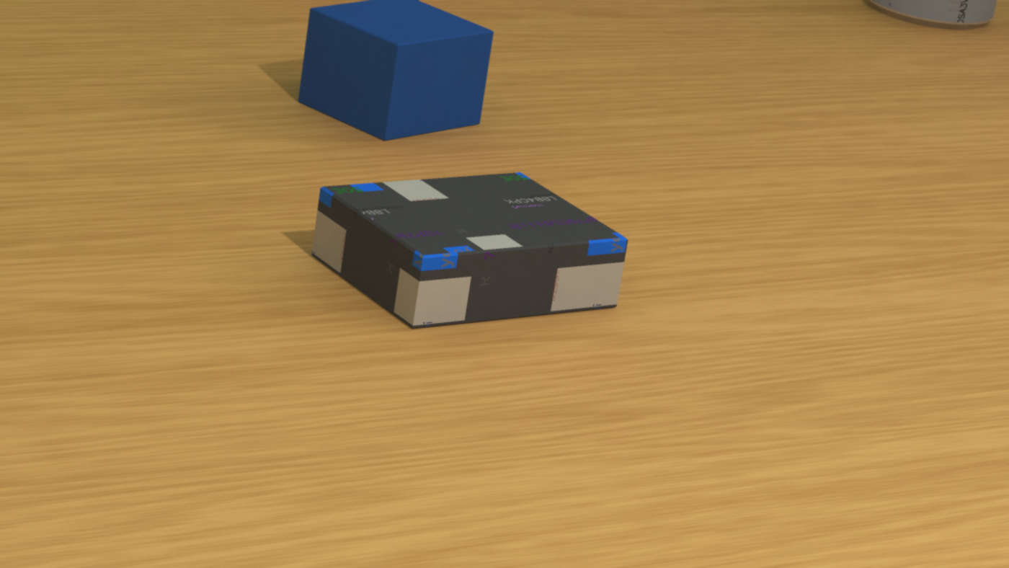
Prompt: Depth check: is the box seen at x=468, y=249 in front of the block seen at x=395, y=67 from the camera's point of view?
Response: yes

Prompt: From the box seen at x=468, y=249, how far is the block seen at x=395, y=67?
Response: 189 mm

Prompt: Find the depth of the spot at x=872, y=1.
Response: 1510 mm

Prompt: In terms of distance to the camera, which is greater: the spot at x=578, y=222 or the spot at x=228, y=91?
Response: the spot at x=228, y=91

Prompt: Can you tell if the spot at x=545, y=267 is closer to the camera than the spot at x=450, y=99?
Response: yes

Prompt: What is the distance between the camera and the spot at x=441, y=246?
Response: 1014 mm

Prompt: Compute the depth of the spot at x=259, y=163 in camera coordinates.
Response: 1149 mm

